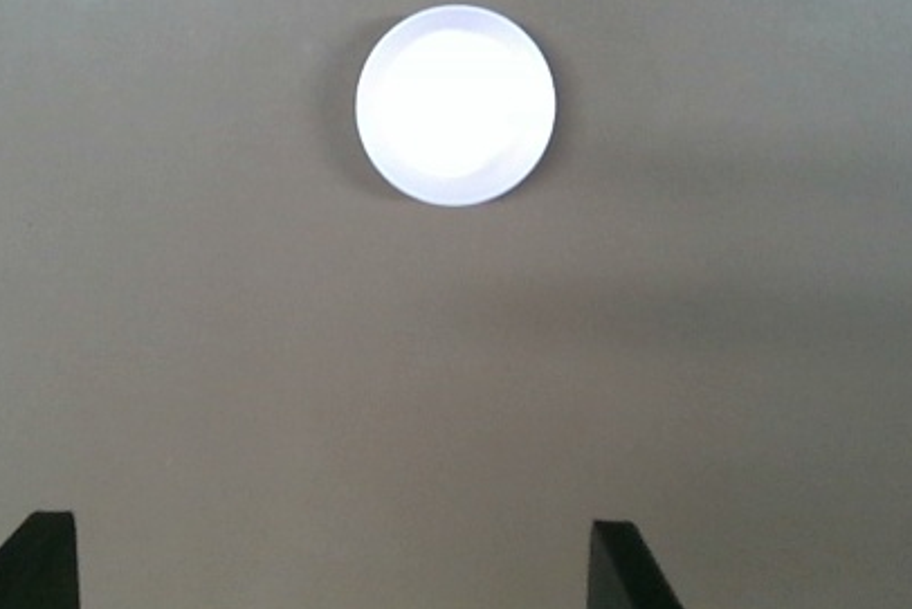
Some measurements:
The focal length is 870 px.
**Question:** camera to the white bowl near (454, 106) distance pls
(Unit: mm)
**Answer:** 561

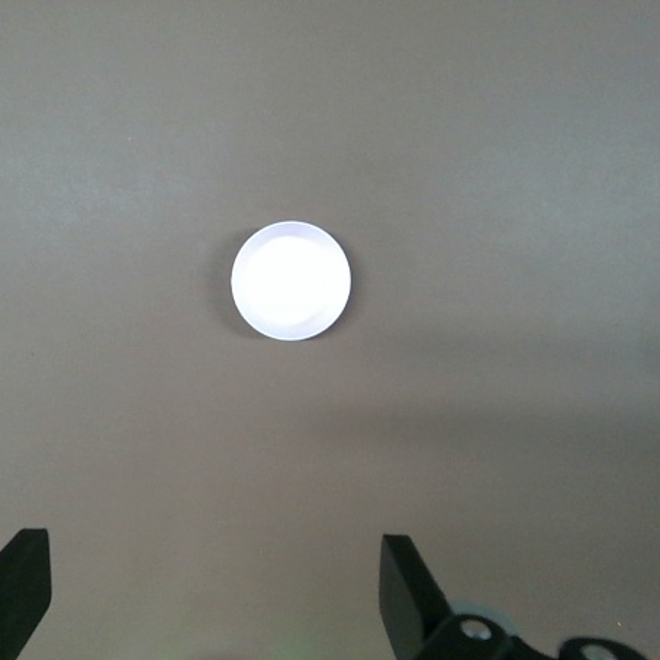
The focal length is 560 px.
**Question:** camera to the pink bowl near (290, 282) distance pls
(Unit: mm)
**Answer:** 604

